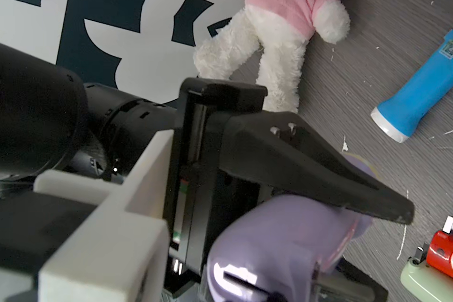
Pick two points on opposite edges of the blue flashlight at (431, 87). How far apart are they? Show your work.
Actual size ≈ 3.5 cm
Edge pixels: (416, 73), (441, 97)
Size in pixels = √((441 − 416)² + (97 − 73)²) = 35 px
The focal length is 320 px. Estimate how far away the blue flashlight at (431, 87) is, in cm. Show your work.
Depth = focal length × actual size / size in pixels = 320 × 3.5 / 35 = 32.0 cm
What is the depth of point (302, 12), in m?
0.43
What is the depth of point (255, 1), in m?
0.45
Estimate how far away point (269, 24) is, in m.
0.45
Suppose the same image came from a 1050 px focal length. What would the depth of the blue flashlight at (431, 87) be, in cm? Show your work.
Depth = focal length × actual size / size in pixels = 1050 × 3.5 / 35 = 105.0 cm
